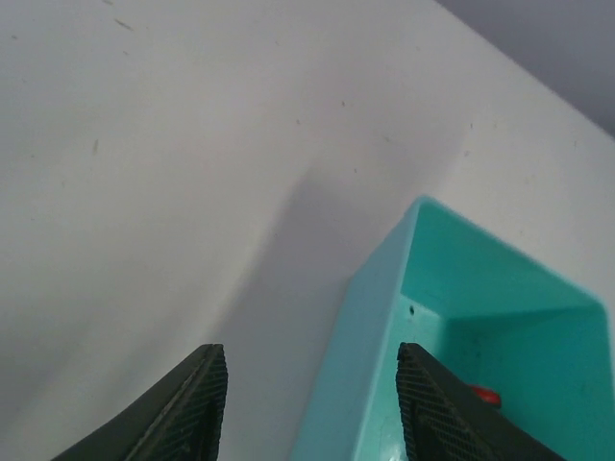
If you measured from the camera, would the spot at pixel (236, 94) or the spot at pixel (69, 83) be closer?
the spot at pixel (69, 83)
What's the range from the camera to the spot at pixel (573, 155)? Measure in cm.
about 37.6 cm
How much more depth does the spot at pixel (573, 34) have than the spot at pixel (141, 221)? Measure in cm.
about 22.2 cm
